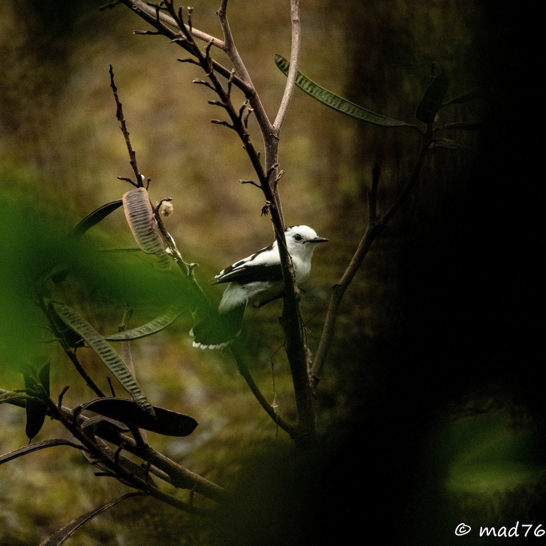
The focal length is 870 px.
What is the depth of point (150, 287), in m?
0.38
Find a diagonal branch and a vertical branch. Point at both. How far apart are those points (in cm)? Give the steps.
Diagonal branch: at (361, 254), depth ~ 61.0 cm
Vertical branch: at (125, 130), depth ~ 60.6 cm
Gap across the image ~ 18.5 cm
Depth gap = 61.0 - 60.6 = 0.4 cm
Straight-line distance = sqrt(gap across the image**2 + depth gap**2) = sqrt(18.5**2 + 0.4**2) = 18.5 cm
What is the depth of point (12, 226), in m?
0.35
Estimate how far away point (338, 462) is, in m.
0.49
